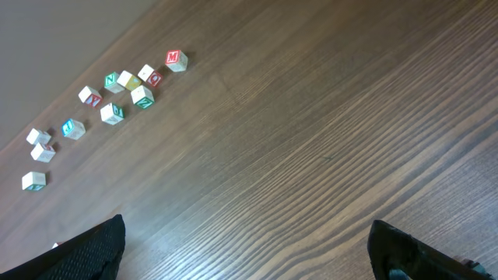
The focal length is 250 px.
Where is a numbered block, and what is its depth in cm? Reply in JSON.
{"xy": [177, 59], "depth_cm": 49.5}
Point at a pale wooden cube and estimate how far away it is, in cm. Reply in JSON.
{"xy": [39, 136], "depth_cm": 57.9}
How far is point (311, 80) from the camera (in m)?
0.41
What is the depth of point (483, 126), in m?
0.32
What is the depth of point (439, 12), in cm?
37.7
